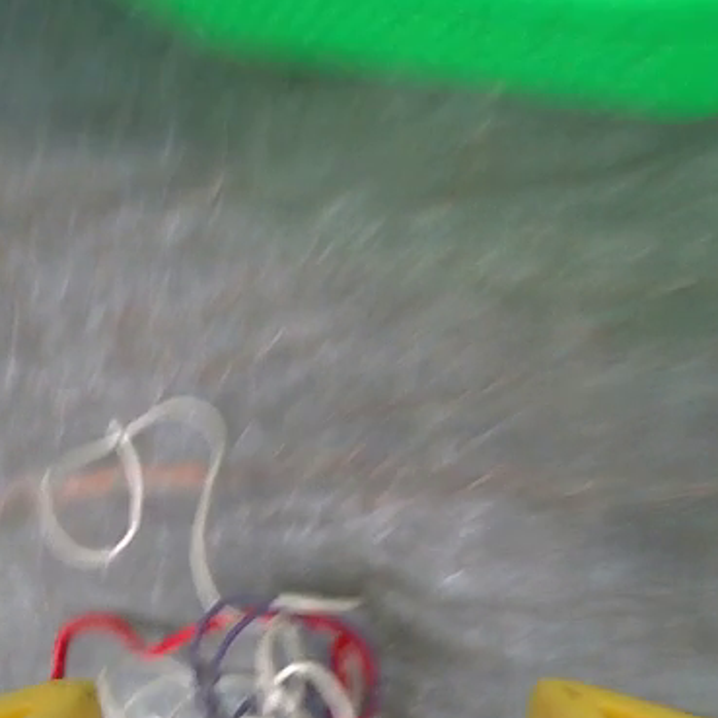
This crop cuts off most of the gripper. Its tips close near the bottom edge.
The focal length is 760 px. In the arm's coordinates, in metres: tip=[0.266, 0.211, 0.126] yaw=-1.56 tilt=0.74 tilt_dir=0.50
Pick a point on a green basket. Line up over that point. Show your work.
Green basket: pixel (430, 32)
Where the gripper would land: (488, 642)
Error right in the picture ~ 0.004 m
Error up in the picture ~ 0.141 m
Picture right, in the arm's axes = (cos(yaw), sin(yaw)) = (cos(-1.56), sin(-1.56)) = (0.011, -1.000)
Picture up, in the arm's axes = (-sin(yaw), cos(yaw)) = (1.000, 0.011)
Move = error right * picture right + error up * picture up = 0.004 * (0.011, -1.000) + 0.141 * (1.000, 0.011) = (0.141, -0.002) m
New position = tip + move = (0.266, 0.211) + (0.141, -0.002) = (0.407, 0.209) m
Length of the move = sqrt(0.141**2 + (-0.002)**2) = 0.141 m
Lined up to begin with (within 0.02 m)? 0.141 >= 0.02, so no
